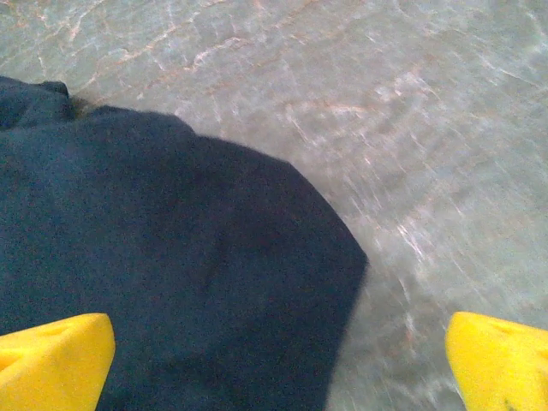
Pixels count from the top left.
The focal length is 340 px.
- What's the spatial distance between the spot at pixel [229, 80] and the spot at pixel [70, 382]?
A) 19.6 centimetres
B) 37.6 centimetres
C) 72.3 centimetres
D) 138.9 centimetres
- A
- Guess how far the spot at pixel [513, 199] is from the lens.
A) 27.5 centimetres
B) 9.3 centimetres
C) 16.0 centimetres
D) 47.5 centimetres
- C
- Need the closer of the spot at pixel [70, 382] and the spot at pixel [363, 307] to the camera.
A) the spot at pixel [363, 307]
B) the spot at pixel [70, 382]
- B
- What's the depth to the spot at pixel [360, 220]?
A) 18.0 centimetres
B) 39.3 centimetres
- A
